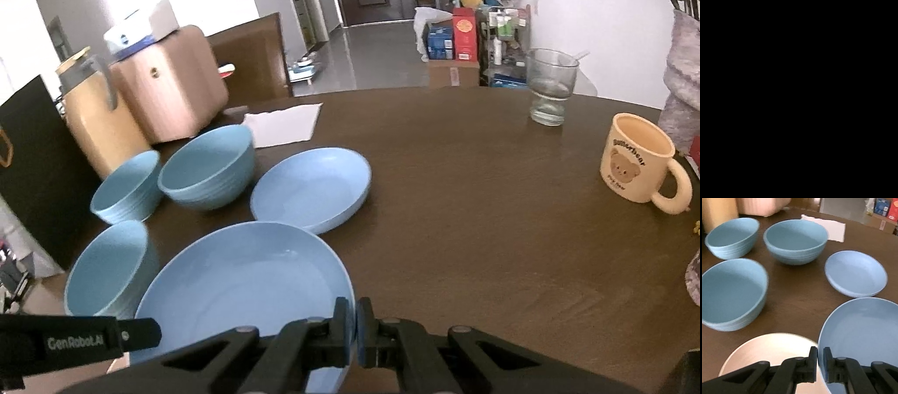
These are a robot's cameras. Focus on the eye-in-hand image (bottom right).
Hey, how wide's the smaller blue plate at pixel (855, 273)?
a. 0.226 m b. 0.143 m
b
What's the depth of the pale beige plate at pixel (768, 353) in this frame?
a. 0.376 m b. 0.258 m
b
I'm trying to tell which is farther from the camera, the smaller blue plate at pixel (855, 273) or the large blue plate at pixel (875, 335).
a. the large blue plate b. the smaller blue plate
b
